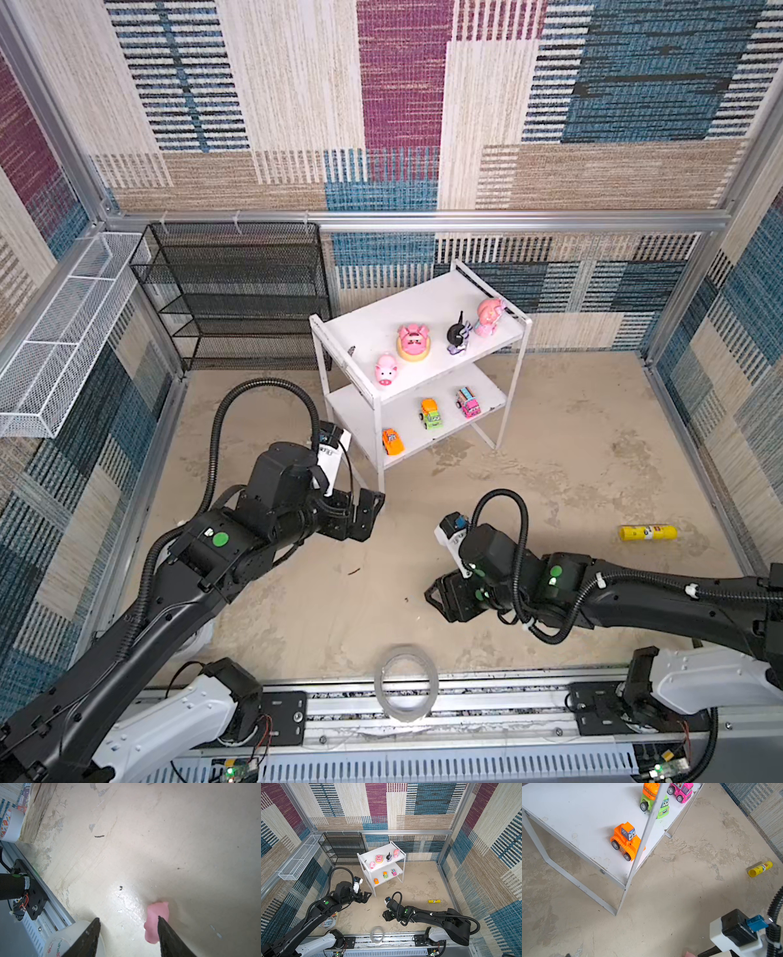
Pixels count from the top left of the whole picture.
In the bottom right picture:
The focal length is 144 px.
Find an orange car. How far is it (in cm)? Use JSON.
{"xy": [626, 841], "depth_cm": 18.3}
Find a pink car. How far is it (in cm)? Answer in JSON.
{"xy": [682, 786], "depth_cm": 25.5}
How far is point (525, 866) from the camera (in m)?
0.323
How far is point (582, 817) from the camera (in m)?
0.207
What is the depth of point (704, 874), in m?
0.438
